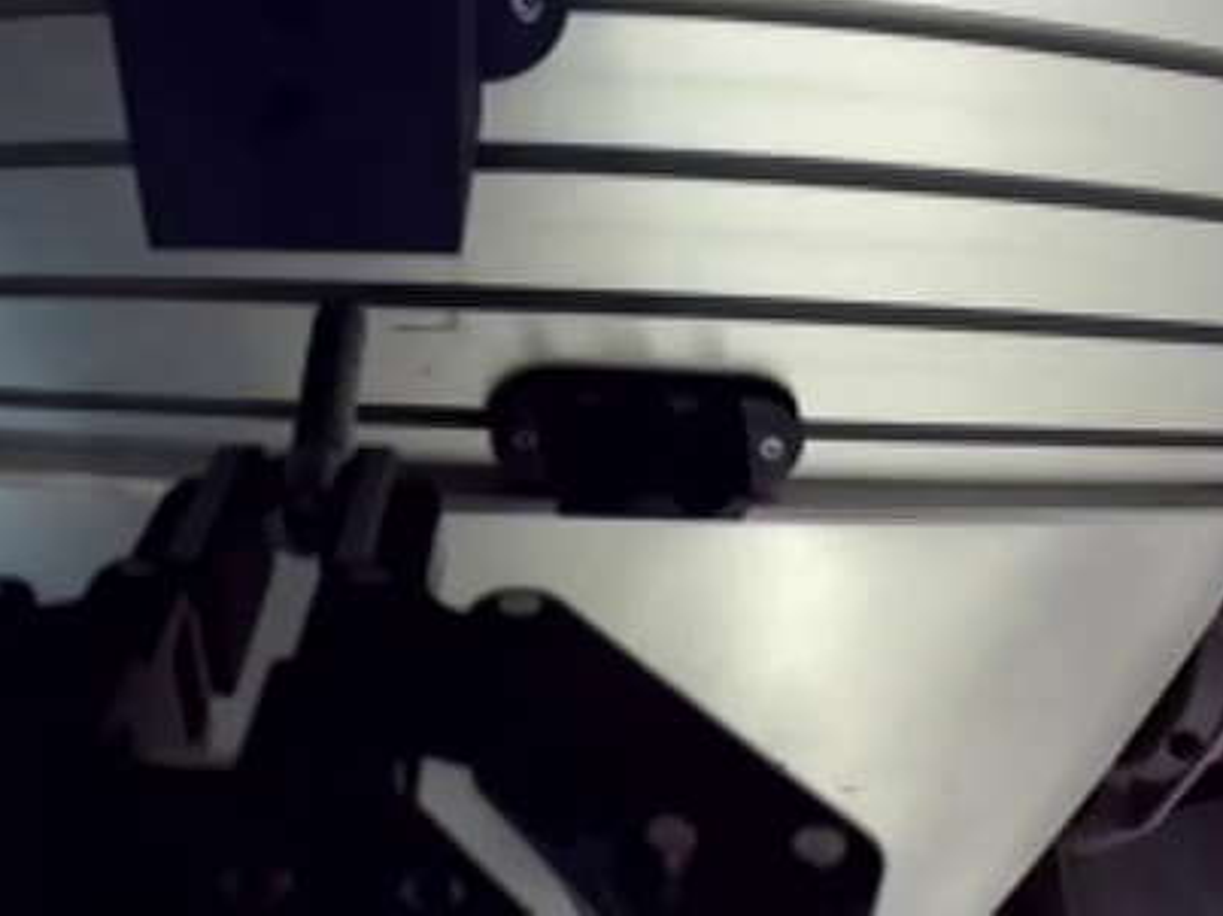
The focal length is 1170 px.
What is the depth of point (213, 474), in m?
0.16
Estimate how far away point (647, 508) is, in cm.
36.9
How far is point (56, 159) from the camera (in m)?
0.33
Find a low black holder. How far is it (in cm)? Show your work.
Pixel: (641, 432)
Endpoints: (489, 435), (801, 448)
Apparent size = √((801 − 489)² + (448 − 435)²) = 312 px
Actual size ≈ 10.4 cm
Distance from the camera = focal length × actual size ÷ apparent size = 1170 × 10.4 ÷ 312 = 39.0 cm
